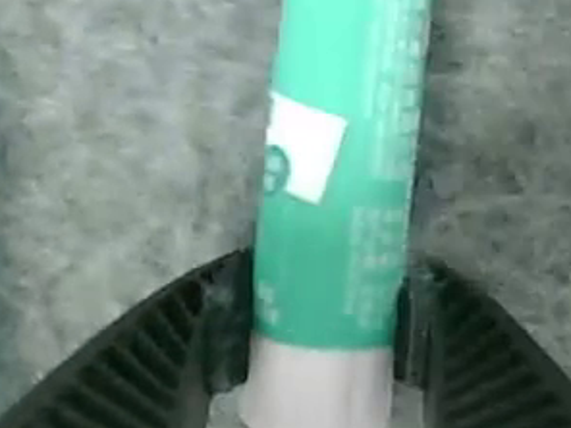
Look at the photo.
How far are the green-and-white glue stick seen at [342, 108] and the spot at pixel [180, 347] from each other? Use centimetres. about 3.5 cm
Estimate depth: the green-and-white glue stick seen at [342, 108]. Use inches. about 4.2 in
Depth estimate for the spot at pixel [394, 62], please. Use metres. about 0.107 m
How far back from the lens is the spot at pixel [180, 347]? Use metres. about 0.107 m
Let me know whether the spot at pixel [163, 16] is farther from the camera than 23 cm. no
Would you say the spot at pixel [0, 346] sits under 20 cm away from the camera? yes
